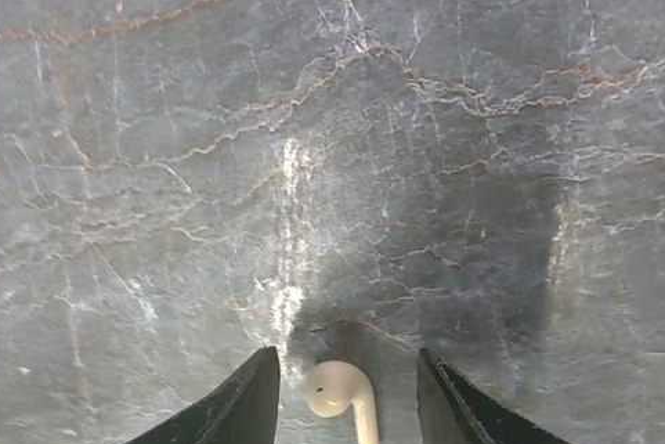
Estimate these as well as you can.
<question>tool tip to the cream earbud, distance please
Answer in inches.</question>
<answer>0.4 inches</answer>
